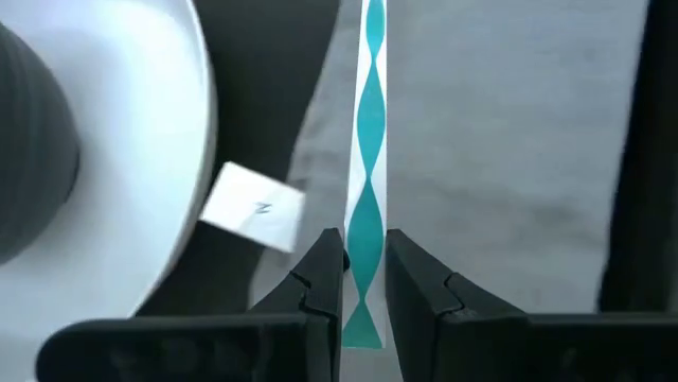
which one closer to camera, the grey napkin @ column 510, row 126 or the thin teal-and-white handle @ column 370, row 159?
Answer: The thin teal-and-white handle is closer.
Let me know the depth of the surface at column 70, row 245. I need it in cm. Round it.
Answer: Looks like 19 centimetres.
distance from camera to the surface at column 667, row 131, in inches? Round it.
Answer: The surface at column 667, row 131 sits about 5 inches away.
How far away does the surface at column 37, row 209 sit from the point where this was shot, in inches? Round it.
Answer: About 6 inches.
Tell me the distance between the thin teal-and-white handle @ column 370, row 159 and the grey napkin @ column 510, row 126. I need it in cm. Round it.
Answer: Close to 7 centimetres.
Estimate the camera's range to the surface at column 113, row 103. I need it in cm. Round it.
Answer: I'd say 20 centimetres.
